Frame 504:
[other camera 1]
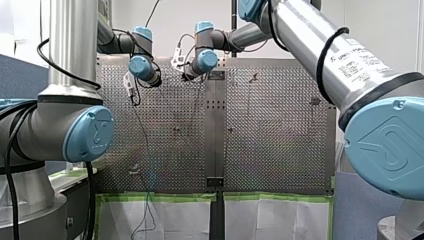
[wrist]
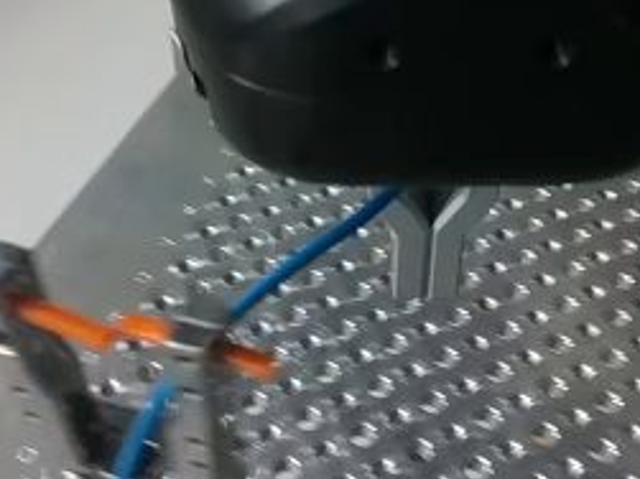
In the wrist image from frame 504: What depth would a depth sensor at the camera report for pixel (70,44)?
450 millimeters
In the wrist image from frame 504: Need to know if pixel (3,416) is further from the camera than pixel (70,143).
no
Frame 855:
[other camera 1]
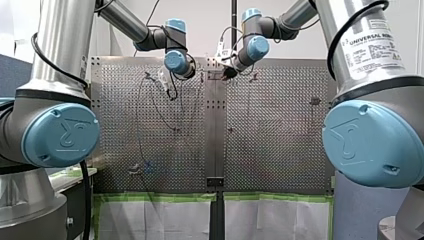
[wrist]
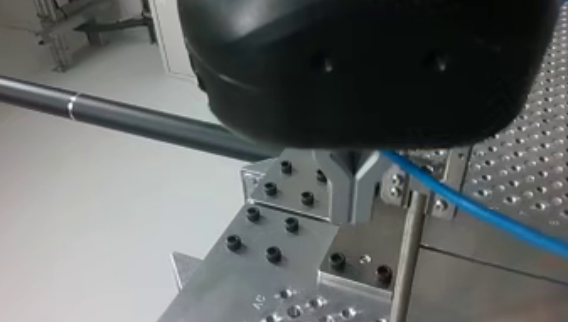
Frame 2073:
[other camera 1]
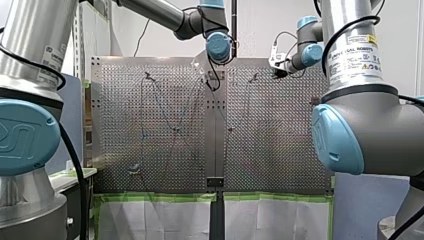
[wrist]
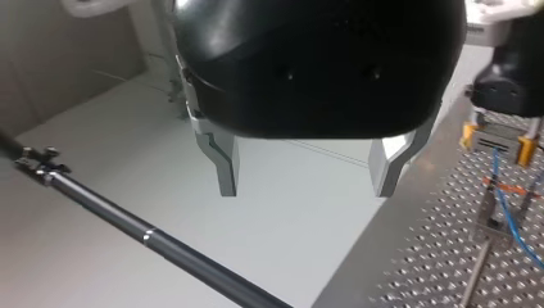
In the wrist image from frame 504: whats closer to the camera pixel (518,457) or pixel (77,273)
pixel (518,457)
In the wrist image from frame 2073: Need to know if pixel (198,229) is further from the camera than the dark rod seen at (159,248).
yes
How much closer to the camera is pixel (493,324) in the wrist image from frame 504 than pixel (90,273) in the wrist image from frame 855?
937 millimeters
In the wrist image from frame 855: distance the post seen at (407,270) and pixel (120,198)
1300 millimeters
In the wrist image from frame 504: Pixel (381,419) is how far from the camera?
271 millimeters
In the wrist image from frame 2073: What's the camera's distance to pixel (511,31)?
352 millimeters
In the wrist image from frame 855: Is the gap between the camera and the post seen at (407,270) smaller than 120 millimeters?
no
